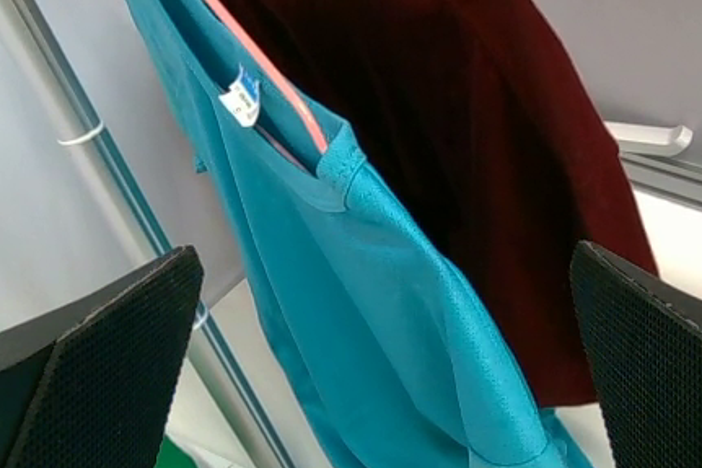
What's the fingertip-to-target distance if the target is the maroon shirt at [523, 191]?
It's 13.5 cm.

In the left-right direction, how far is the white tag from the fingers?
Approximately 7.0 cm to the left.

Camera-to-white tag range?
31.1 cm, roughly.

